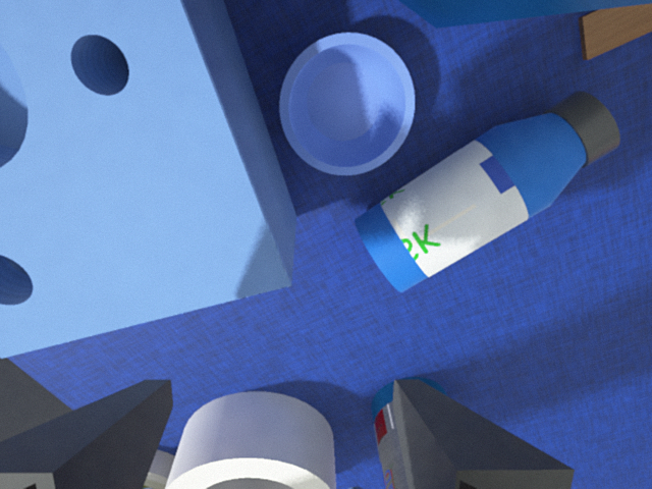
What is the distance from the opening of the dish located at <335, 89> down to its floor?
1.9cm.
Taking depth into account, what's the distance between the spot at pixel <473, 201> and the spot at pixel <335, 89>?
7.8cm.
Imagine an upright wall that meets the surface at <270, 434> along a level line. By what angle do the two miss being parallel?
0 degrees.
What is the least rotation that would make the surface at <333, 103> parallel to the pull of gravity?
90 degrees.
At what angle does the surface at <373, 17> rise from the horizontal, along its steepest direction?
0 degrees.
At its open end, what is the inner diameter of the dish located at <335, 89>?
4.8cm.
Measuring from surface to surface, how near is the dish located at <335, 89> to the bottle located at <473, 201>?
1.7cm.
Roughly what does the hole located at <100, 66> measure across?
1.6cm.
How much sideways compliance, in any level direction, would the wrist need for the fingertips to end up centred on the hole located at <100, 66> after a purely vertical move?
10.6cm.
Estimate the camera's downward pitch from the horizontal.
62 degrees.
